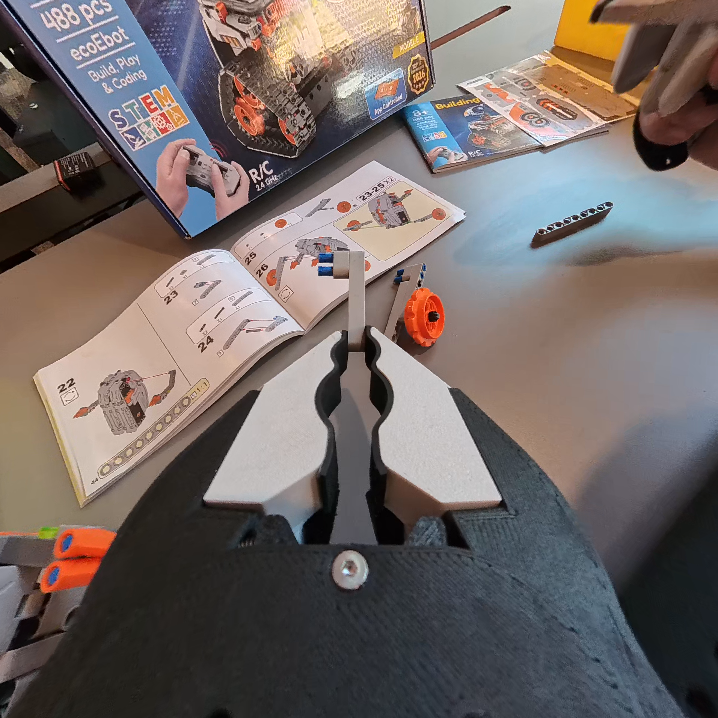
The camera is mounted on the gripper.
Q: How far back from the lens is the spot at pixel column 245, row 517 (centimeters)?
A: 6.2 centimetres, roughly.
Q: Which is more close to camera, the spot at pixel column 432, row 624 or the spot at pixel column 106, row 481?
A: Should be the spot at pixel column 432, row 624.
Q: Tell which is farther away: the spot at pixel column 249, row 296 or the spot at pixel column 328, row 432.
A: Looks like the spot at pixel column 249, row 296.
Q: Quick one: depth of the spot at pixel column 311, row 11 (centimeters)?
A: Roughly 25.0 centimetres from the viewpoint.
